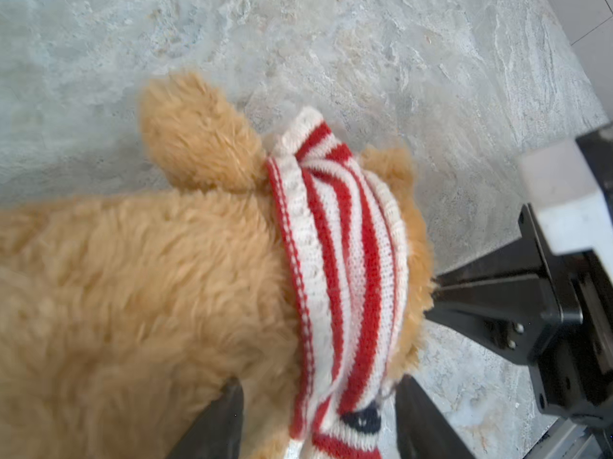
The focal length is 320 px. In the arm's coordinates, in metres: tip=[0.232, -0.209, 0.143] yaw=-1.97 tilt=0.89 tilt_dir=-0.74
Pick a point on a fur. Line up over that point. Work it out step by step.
Fur: pixel (123, 301)
Spot straight below the gripper: (286, 383)
Offset right in the image ≈ -0.056 m
Offset up in the image ≈ 0.025 m
Image right, in the arm's axes = (cos(yaw), sin(yaw)) = (cos(-1.97), sin(-1.97)) = (-0.389, -0.921)
Image up, in the arm's axes = (-sin(yaw), cos(yaw)) = (0.921, -0.389)
Move = offset right × image right + offset up × image up = -0.056 × (-0.389, -0.921) + 0.025 × (0.921, -0.389) = (0.045, 0.042) m
Target = tip + move = (0.232, -0.209) + (0.045, 0.042) = (0.277, -0.167) m
Length of the move = √(0.045² + 0.042²) = 0.062 m
Lined up before moving (within 0.02 m)? 0.062 ≥ 0.02, so no
